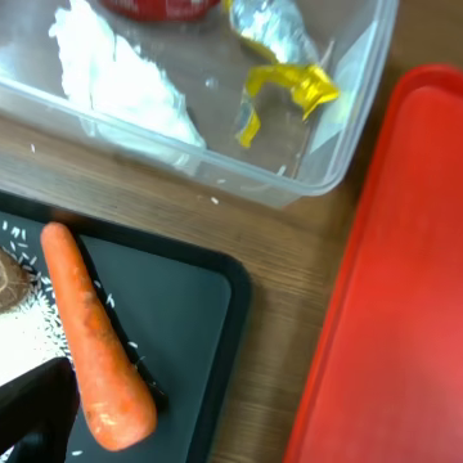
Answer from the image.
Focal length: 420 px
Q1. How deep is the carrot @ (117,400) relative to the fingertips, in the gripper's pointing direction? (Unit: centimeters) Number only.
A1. 10.4

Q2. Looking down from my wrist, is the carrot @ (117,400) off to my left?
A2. yes

